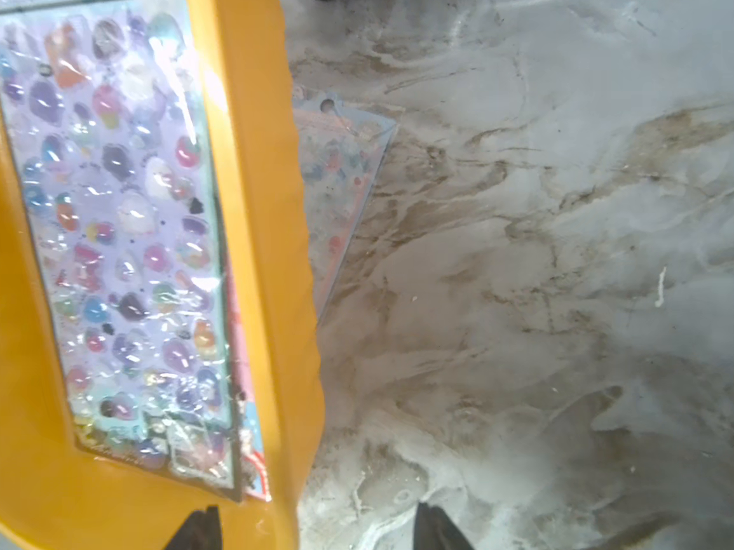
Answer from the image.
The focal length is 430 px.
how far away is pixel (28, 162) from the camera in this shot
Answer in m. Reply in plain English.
Somewhere near 0.148 meters.
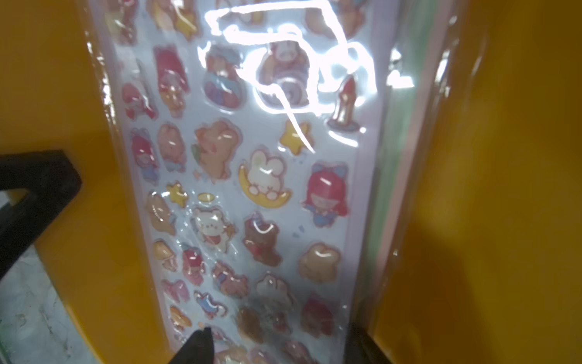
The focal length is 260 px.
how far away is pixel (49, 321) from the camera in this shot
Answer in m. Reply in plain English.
Somewhere near 0.242 meters.
